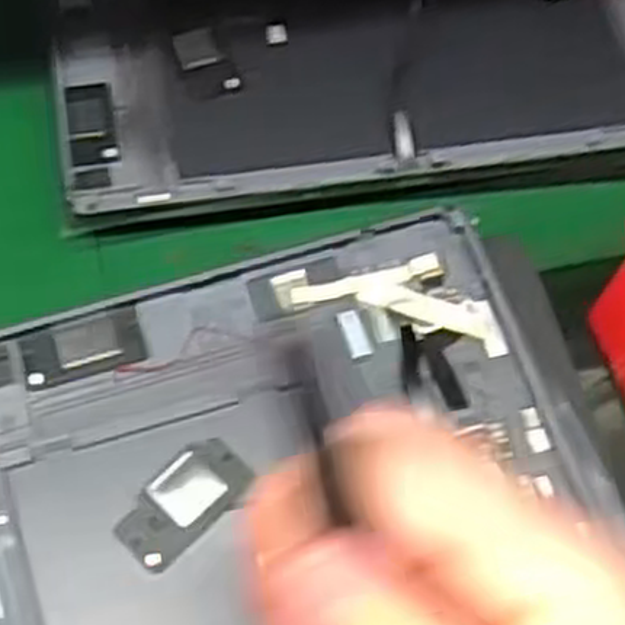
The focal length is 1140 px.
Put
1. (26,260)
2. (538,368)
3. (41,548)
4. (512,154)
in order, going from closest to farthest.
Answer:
1. (41,548)
2. (538,368)
3. (512,154)
4. (26,260)

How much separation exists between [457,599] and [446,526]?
0.038 ft

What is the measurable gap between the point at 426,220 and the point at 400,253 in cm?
1.4

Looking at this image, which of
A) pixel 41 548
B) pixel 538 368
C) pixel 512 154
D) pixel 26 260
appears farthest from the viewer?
pixel 26 260

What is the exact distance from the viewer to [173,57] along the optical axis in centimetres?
45.1

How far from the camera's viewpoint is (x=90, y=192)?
16.30 inches

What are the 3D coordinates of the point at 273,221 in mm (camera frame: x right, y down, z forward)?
(-15, -33, 427)

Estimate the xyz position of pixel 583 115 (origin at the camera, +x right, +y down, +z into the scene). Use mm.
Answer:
(99, -72, 447)

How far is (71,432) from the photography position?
32.5 centimetres

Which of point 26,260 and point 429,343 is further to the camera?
point 26,260

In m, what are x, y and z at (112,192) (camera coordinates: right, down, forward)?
(-0.073, -0.043, 0.417)

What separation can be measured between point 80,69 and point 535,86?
173 millimetres

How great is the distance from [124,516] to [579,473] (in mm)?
128

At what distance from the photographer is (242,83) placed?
44.7cm

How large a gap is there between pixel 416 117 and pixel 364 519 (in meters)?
0.28

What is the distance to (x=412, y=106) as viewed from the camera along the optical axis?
1.446 ft

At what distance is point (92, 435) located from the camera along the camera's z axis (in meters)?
0.33

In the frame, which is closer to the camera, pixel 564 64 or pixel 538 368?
pixel 538 368

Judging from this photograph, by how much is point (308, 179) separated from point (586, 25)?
0.427 ft

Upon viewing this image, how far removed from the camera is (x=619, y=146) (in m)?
0.45

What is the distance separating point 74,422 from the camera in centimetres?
32.6

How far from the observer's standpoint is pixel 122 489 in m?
0.32
